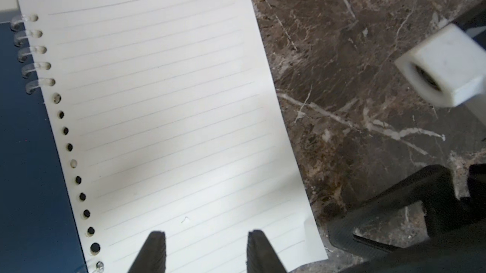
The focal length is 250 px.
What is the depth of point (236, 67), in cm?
18.7
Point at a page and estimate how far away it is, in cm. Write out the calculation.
Location: (171, 137)
Endpoints: (64, 174), (280, 111)
Size in pixels = sqrt((280 - 64)^2 + (174 - 111)^2) = 225 px
Actual size: about 15.0 cm
Distance = focal length * actual size / size in pixels = 250 * 15.0 / 225 = 16.7 cm
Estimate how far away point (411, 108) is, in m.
0.217
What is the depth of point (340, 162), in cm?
19.7
